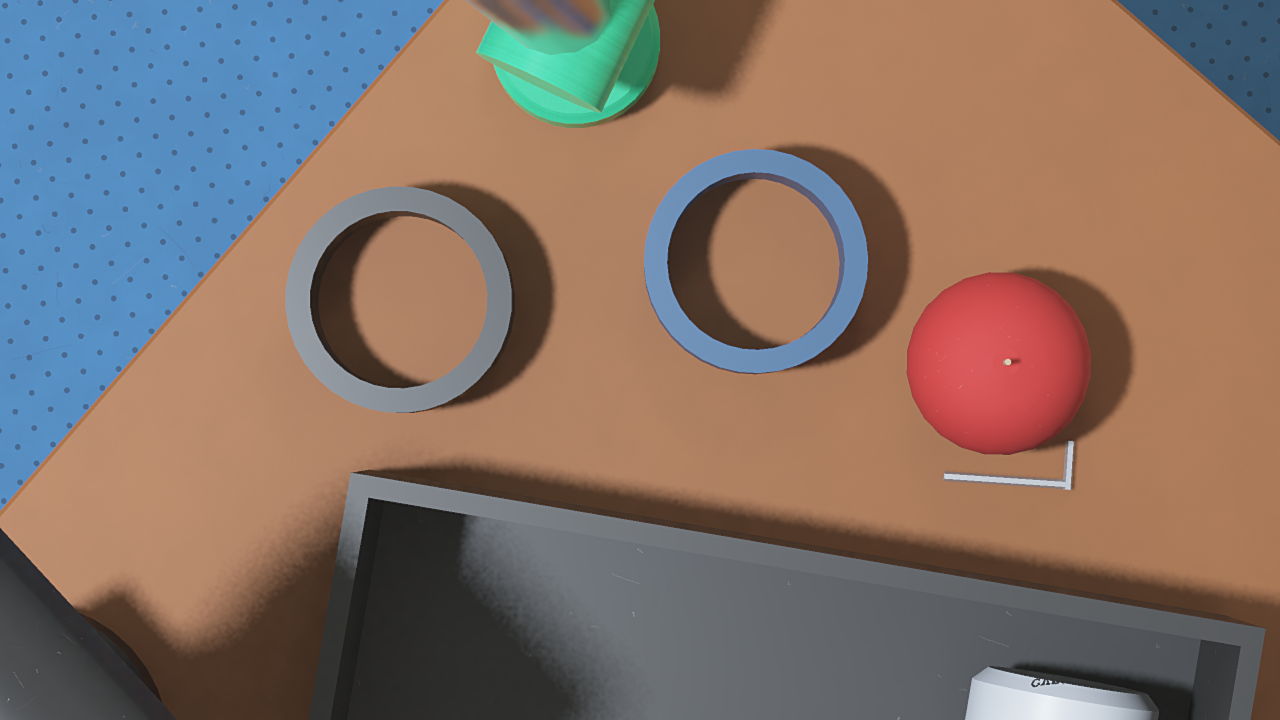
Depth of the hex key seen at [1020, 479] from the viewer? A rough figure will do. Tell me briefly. Close to 182 centimeters.
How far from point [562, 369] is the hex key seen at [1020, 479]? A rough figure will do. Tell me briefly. Straight line: 21 centimeters.
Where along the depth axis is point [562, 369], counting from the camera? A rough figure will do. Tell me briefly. Looks like 182 centimeters.
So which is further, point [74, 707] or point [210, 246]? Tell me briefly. The farther one is point [210, 246].
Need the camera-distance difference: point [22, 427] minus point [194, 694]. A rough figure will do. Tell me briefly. Point [22, 427] sits 80 centimeters further back.
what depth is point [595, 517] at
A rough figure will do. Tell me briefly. Maybe 170 centimeters.
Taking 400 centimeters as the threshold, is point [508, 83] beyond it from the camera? No.
